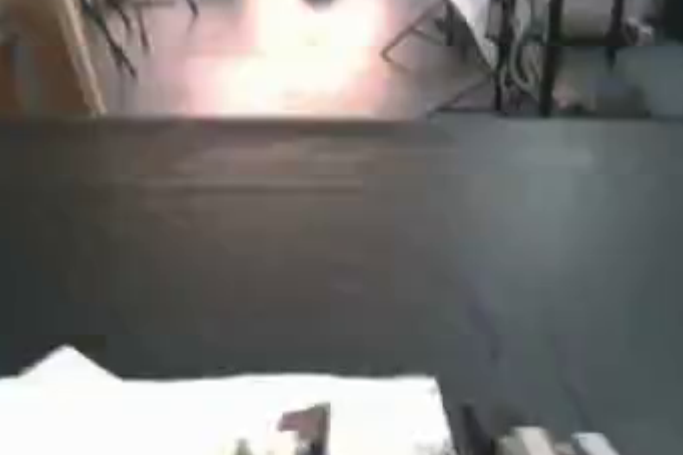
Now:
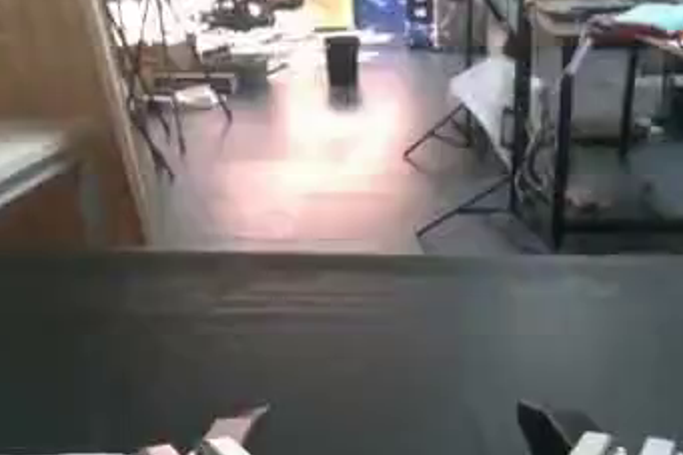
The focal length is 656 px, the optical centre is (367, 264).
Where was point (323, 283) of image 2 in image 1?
[291, 150]
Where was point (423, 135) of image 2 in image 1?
[402, 32]
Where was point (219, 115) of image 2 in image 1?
[184, 9]
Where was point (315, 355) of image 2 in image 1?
[280, 231]
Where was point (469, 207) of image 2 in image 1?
[451, 106]
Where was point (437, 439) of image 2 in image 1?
[437, 330]
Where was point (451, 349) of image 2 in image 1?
[451, 223]
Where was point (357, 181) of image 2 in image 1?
[332, 80]
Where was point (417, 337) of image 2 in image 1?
[408, 209]
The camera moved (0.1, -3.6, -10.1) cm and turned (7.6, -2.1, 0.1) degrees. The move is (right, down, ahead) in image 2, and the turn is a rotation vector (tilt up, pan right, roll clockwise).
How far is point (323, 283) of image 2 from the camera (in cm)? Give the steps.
Same point in image 1: (291, 150)
Lens distortion: small
Corrected for the turn = (291, 150) rotated by (-7.6, 2.1, -0.1) degrees = (316, 238)
Disparity in y = 238 - 283 = -45 px
Pixels from centre = 238 - 264 = -26 px
Depth = (focal length × move down - pixels from centre × move ahead) / disparity = (656 × (-3.6) - (-26) × (-10.1)) / (-45) = (-2361.6 - 262.6) / (-45) = -2624.2 / (-45) = 58.3 cm
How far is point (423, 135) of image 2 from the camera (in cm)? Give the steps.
Same point in image 1: (402, 32)
Lens distortion: small
Corrected for the turn = (402, 32) rotated by (-7.6, 2.1, -0.1) degrees = (424, 126)
Disparity in y = 126 - 135 = -9 px, too small to triangulate
Depth by eye ≈ 397.0 cm
